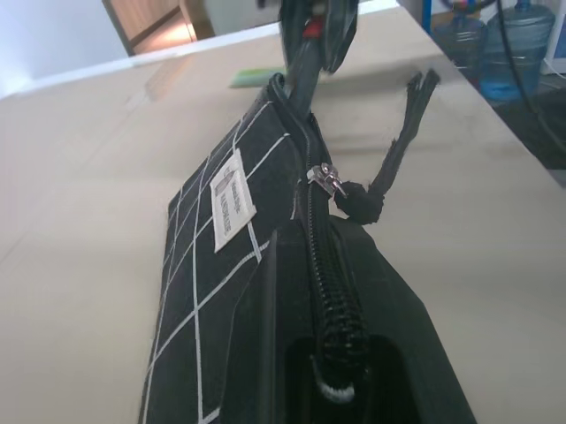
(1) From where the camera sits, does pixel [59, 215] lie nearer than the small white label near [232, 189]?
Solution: no
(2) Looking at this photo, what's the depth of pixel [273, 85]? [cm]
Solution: approx. 17 centimetres
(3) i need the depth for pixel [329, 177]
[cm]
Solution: approx. 10 centimetres
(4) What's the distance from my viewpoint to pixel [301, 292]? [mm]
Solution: approx. 65 millimetres
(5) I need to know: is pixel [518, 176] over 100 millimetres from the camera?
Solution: yes
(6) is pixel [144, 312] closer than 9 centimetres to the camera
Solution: no
